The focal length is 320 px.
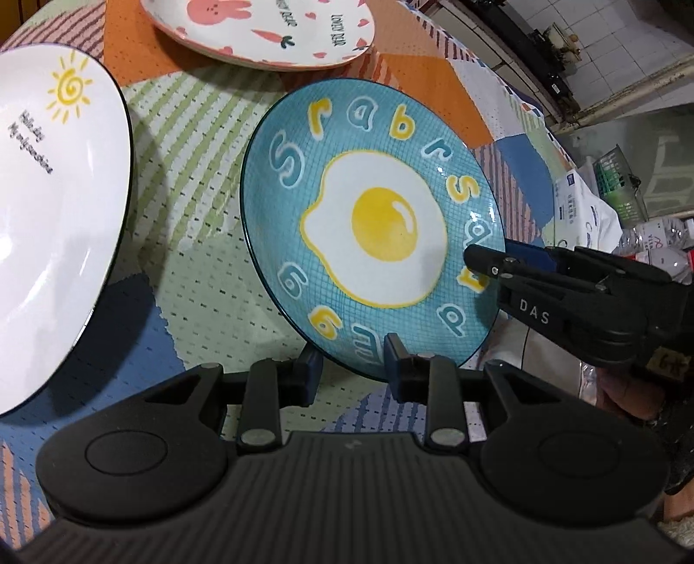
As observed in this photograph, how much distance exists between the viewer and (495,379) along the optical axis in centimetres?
8.4

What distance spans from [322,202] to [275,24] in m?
0.16

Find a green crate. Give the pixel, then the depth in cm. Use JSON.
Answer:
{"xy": [615, 182], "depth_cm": 37.0}

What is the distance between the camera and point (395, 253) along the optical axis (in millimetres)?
209

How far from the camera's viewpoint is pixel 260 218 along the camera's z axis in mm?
151

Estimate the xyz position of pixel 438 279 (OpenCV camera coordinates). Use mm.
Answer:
(62, 8, 223)

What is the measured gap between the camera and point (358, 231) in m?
0.20

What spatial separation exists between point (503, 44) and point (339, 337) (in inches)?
50.68

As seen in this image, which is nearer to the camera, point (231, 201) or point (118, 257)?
point (118, 257)

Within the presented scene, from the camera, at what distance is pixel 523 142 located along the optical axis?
37.9 centimetres

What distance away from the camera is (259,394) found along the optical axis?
80 millimetres

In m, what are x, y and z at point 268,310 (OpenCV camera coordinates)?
(-0.044, 0.023, 0.167)

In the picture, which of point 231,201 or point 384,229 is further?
point 384,229

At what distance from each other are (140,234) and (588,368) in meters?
0.51

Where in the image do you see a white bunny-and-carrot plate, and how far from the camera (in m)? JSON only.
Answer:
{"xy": [264, 31], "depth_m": 0.195}

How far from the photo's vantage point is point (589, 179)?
0.41 meters

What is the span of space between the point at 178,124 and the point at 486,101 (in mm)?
362

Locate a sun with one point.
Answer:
(71,89)

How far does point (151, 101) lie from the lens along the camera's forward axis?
151 millimetres

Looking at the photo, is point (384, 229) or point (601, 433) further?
point (384, 229)
